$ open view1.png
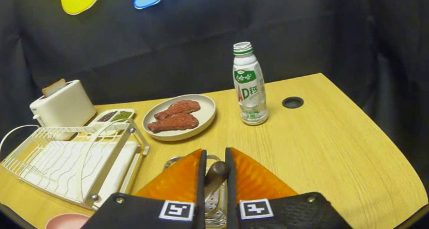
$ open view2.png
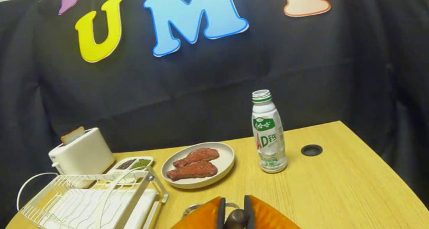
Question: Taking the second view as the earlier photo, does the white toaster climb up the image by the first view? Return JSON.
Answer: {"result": "yes"}

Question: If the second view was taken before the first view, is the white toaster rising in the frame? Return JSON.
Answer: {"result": "yes"}

